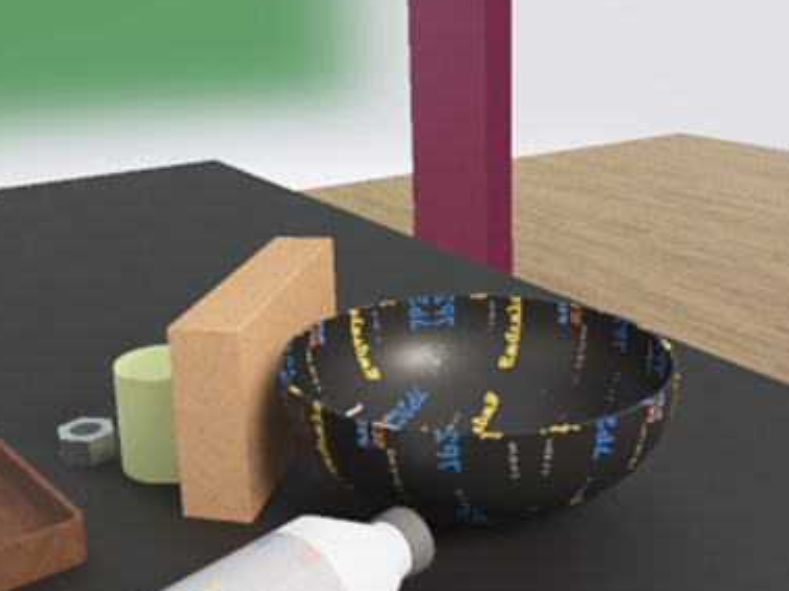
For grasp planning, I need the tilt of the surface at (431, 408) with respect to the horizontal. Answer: 37°
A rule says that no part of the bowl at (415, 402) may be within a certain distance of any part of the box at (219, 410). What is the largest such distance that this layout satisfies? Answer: 4 mm
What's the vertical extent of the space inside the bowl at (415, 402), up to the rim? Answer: 71 mm
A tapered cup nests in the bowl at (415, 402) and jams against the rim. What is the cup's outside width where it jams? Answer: 205 mm
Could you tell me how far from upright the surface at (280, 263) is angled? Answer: 90°
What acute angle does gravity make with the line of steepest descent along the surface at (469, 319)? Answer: 8°
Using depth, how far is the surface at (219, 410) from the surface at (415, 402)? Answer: 154 mm
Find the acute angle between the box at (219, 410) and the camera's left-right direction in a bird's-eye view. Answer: 78°
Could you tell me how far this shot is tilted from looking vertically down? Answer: 72°
